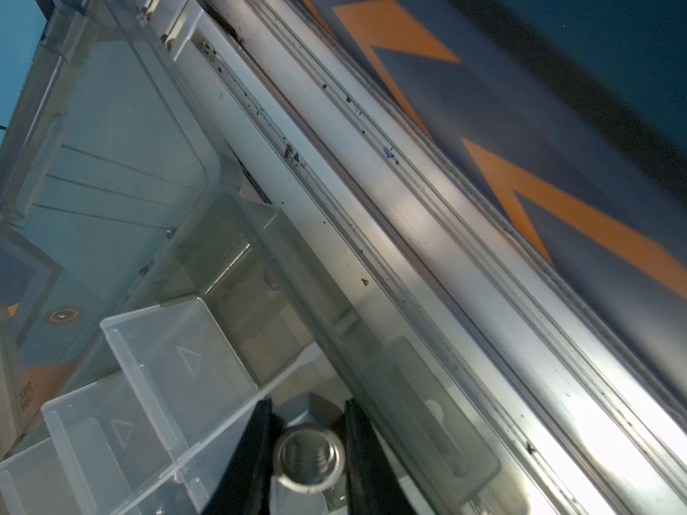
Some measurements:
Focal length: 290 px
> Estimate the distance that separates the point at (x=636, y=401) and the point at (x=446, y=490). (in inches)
5 inches
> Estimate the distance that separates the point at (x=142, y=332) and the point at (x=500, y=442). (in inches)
7 inches
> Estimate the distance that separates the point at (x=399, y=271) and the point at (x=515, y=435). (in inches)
3 inches
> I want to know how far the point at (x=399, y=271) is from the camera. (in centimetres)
15 centimetres
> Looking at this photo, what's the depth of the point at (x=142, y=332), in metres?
0.12 metres
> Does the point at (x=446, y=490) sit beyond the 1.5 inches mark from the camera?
Yes
